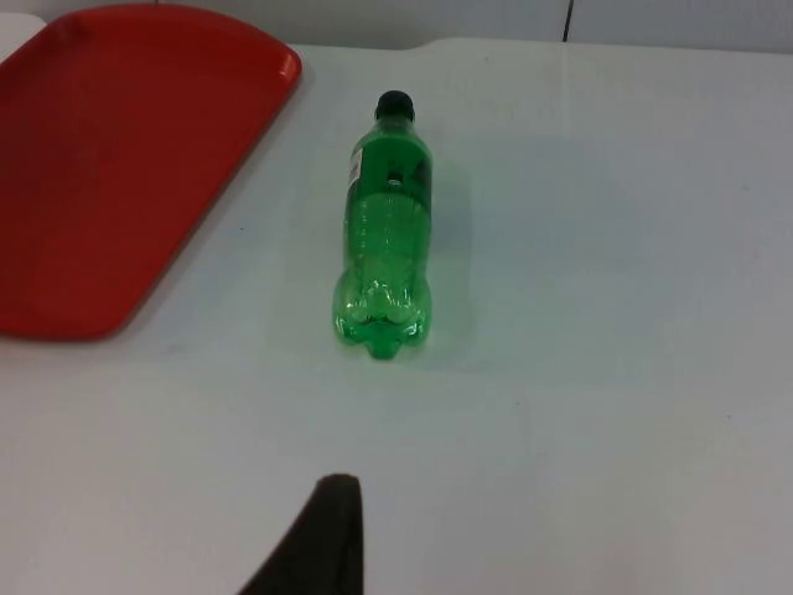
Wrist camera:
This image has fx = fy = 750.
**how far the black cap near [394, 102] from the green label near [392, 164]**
Best guess: 103 millimeters.

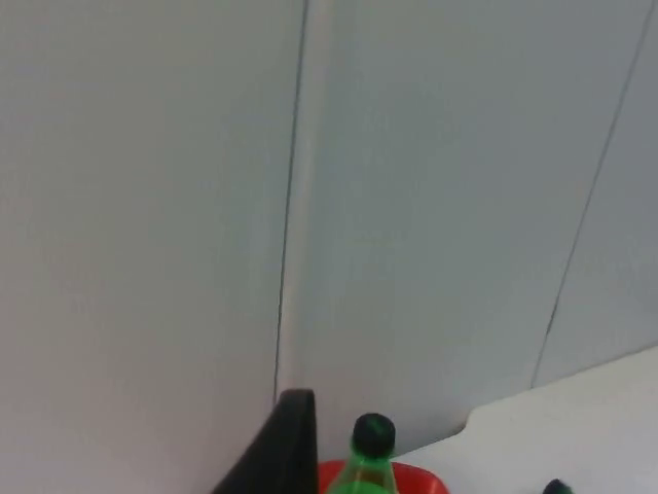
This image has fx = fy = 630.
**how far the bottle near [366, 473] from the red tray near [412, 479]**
Best guess: 276 millimeters.

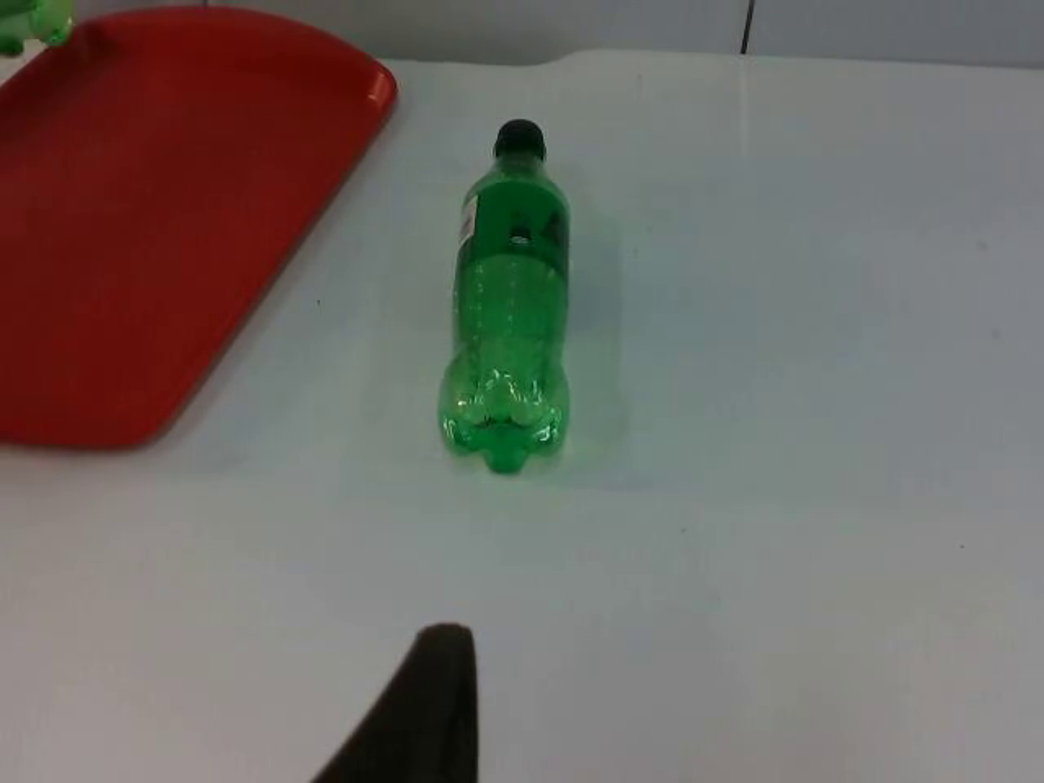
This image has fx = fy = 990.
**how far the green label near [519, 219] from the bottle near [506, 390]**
Best guess: 111 millimeters.

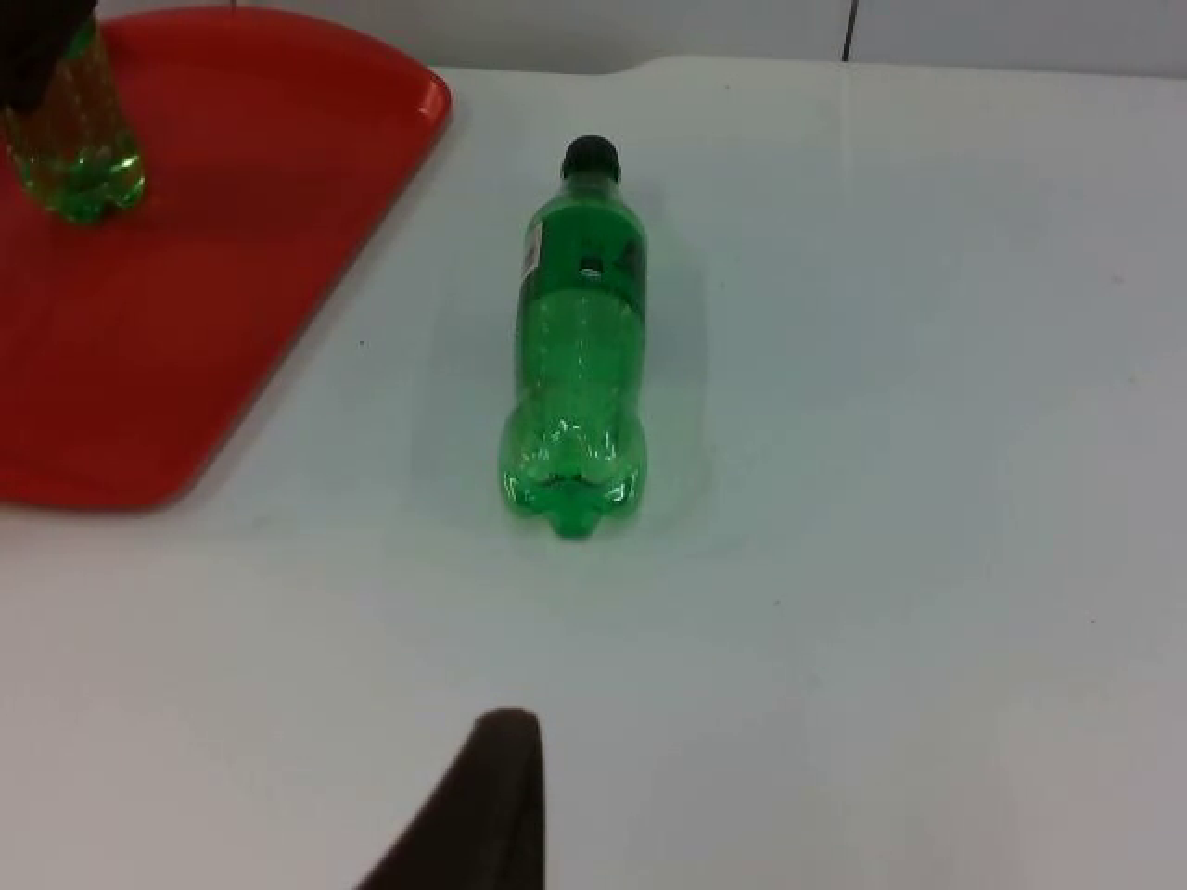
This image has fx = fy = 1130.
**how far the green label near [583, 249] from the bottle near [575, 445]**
Best guess: 111 millimeters.

